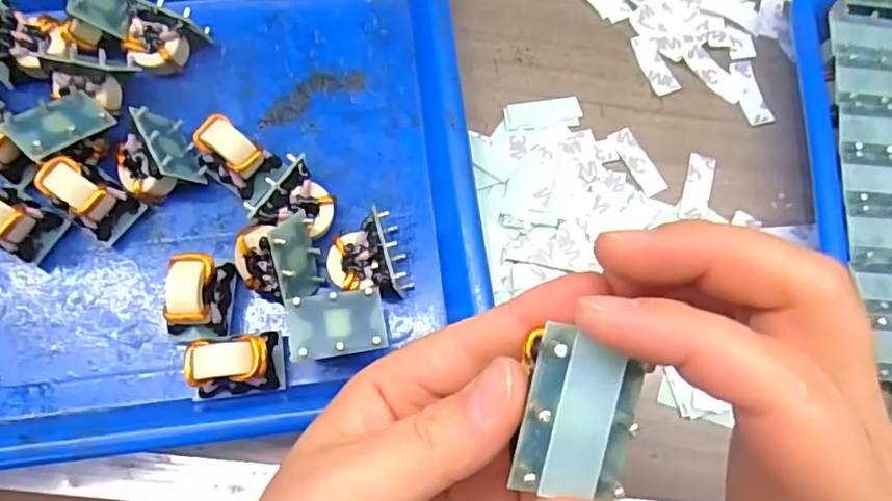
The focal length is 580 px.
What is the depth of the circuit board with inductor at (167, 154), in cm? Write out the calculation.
Edge pixels: (147, 107), (147, 201)
Physical span ~ 4.4 cm
Span in pixels = 201 - 107 = 94 px
Depth = focal length * physical span / span in pixels = 580 * 4.4 / 94 = 27.1 cm
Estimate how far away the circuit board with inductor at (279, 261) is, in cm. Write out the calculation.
Edge pixels: (239, 274), (319, 249)
Physical span ~ 3.7 cm
Span in pixels = sqrt((319 - 239)**2 + (274 - 249)**2) = 84 px
Depth = focal length * physical span / span in pixels = 580 * 3.7 / 84 = 25.5 cm
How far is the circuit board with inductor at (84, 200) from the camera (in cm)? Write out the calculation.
Edge pixels: (41, 163), (129, 228)
Physical span ~ 5.0 cm
Span in pixels = sqrt((129 - 41)**2 + (228 - 163)**2) = 109 px
Depth = focal length * physical span / span in pixels = 580 * 5.0 / 109 = 26.6 cm
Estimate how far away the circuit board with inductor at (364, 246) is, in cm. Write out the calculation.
Edge pixels: (385, 210), (386, 298)
Physical span ~ 4.0 cm
Span in pixels = sqrt((386 - 385)**2 + (298 - 210)**2) = 88 px
Depth = focal length * physical span / span in pixels = 580 * 4.0 / 88 = 26.4 cm
